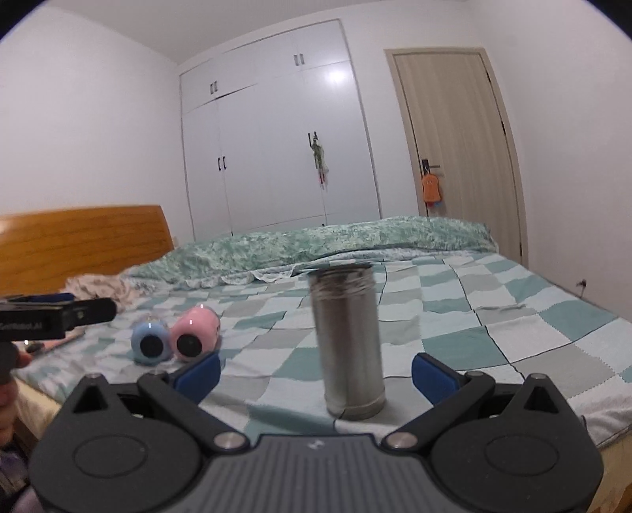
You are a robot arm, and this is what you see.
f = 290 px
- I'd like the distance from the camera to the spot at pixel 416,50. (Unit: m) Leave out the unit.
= 1.792
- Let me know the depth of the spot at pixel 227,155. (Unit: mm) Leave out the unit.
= 2366
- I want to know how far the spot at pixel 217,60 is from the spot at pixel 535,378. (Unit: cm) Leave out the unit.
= 323.0
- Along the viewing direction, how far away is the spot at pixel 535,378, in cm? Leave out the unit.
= 7.2
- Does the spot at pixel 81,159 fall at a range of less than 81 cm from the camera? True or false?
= False.
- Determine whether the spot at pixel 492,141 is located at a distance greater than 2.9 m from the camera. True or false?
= False.
